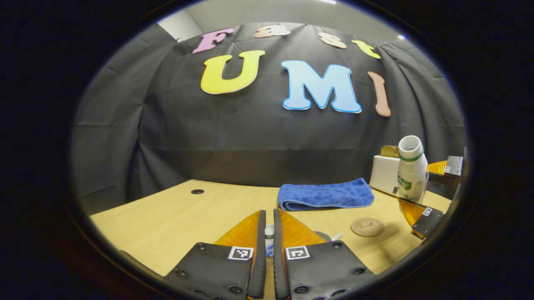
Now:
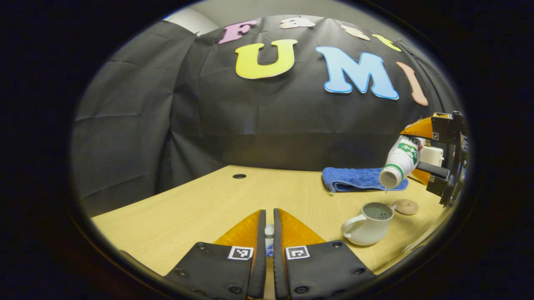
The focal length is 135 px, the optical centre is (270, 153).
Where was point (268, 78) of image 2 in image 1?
[229, 94]
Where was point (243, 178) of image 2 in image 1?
[201, 194]
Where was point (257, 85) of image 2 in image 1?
[219, 100]
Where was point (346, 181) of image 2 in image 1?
[299, 201]
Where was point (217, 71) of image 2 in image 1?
[184, 84]
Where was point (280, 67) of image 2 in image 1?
[242, 82]
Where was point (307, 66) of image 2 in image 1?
[271, 81]
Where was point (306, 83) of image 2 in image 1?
[267, 99]
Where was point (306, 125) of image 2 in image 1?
[262, 141]
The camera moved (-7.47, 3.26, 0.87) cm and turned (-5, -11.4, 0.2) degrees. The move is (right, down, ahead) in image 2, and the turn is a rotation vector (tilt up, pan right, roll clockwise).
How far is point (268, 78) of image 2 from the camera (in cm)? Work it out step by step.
In image 1: (229, 94)
Lens distortion: too large to triangulate
Depth ≈ 56.9 cm
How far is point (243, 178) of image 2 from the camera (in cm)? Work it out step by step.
In image 1: (201, 194)
Lens distortion: too large to triangulate
Depth ≈ 54.4 cm
